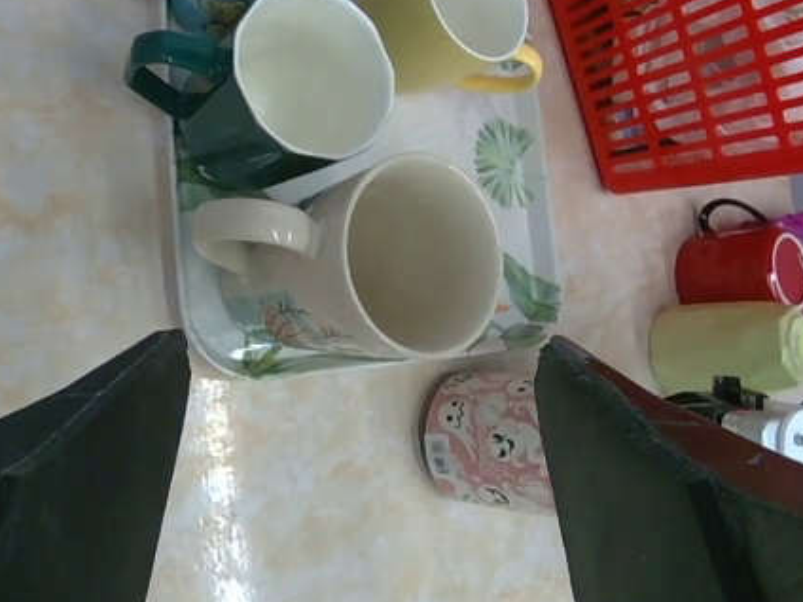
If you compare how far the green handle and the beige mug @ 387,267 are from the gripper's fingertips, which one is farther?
The beige mug.
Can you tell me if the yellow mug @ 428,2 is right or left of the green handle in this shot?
Right.
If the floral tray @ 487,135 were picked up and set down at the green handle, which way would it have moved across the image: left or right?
Left.
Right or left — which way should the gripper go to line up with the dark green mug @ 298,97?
Left.
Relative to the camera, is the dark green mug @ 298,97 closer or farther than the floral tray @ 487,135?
Closer.
